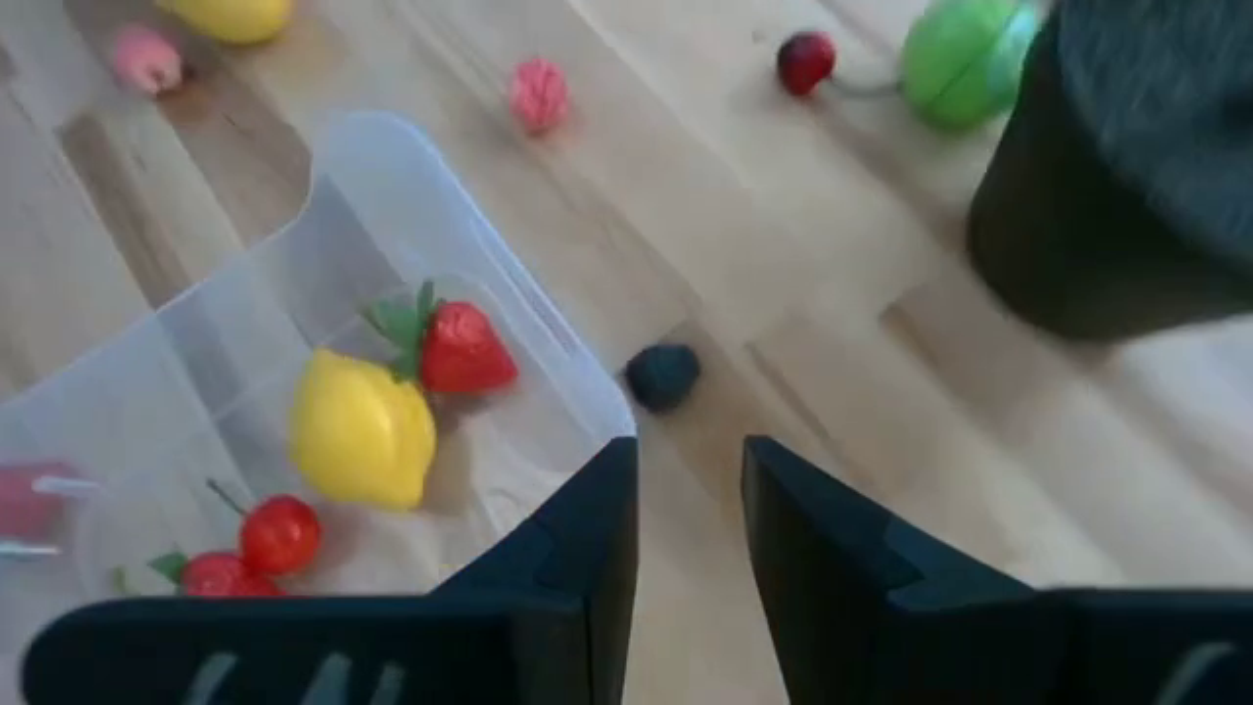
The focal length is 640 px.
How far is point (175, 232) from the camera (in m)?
0.270
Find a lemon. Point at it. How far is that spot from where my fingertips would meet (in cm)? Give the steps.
Where the fingertips would meet: at (700, 464), depth ≈ 10.9 cm
Lemon: at (361, 429), depth ≈ 19.5 cm
Forward = object depth - fingertip depth = 19.5 - 10.9 = 8.6 cm
Right of the fingertips ≈ -9.6 cm
Down from the fingertips ≈ 0.4 cm
Total distance = √(forward² + right² + down²) = √(8.6² + (-9.6)² + 0.4²) = 12.9 cm
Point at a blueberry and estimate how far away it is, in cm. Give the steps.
Location: (662, 376)
Edge pixels: (636, 401), (690, 347)
Size in the image = √((690 - 636)² + (401 - 347)²) = 76 px
Real size ≈ 2.8 cm
Depth = focal length × real size / size in the image = 640 × 2.8 / 76 = 23.6 cm
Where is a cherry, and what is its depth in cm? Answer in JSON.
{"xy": [280, 529], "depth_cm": 21.1}
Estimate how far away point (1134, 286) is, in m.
0.188
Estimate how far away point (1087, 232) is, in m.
0.185
